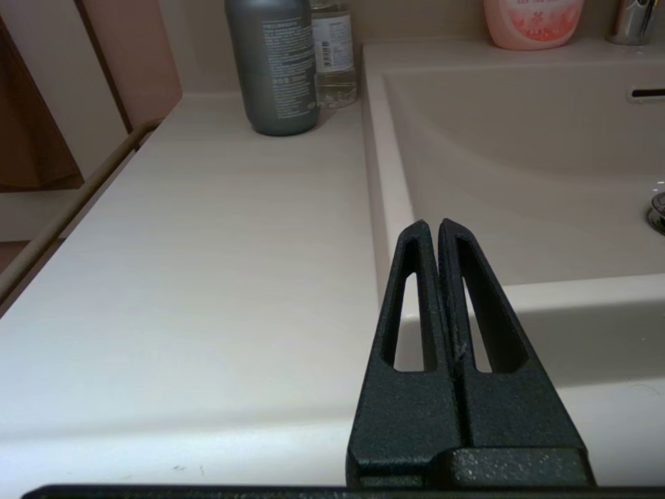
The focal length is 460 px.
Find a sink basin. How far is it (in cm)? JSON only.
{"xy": [524, 147], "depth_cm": 49.2}
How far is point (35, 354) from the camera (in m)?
0.251
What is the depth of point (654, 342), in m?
0.202
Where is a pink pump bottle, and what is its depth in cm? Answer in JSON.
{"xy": [533, 25], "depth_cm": 48.4}
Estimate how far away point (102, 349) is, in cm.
25.3
